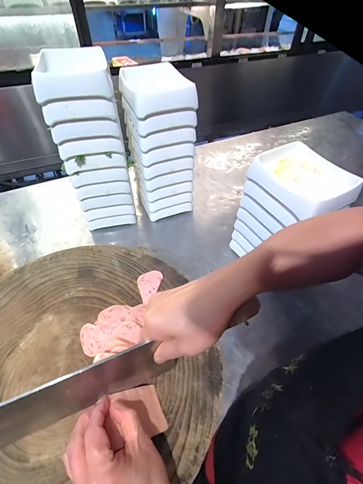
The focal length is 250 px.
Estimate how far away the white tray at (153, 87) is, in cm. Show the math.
Endpoints: (119, 91), (197, 91)
Actual size ≈ 15.8 cm
Apparent size = 197 - 119 = 78 px
Depth = focal length × actual size / apparent size = 250 × 15.8 / 78 = 50.6 cm
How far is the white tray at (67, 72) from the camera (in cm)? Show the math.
Endpoints: (31, 75), (110, 76)
Actual size ≈ 14.4 cm
Apparent size = √((110 - 31)² + (76 - 75)²) = 79 px
Depth = focal length × actual size / apparent size = 250 × 14.4 / 79 = 45.6 cm
